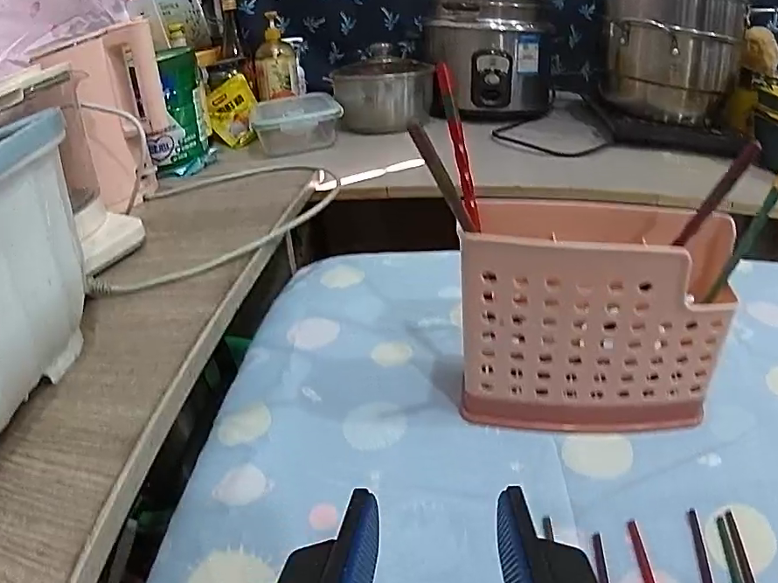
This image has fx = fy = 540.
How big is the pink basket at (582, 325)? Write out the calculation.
Physical span: about 15.7 cm
Opposite edges: (594, 430), (600, 203)
Apparent span = sqrt((600 - 594)^2 + (430 - 203)^2) = 227 px
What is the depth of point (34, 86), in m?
0.35
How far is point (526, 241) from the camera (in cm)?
29.3
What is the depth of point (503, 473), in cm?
34.8
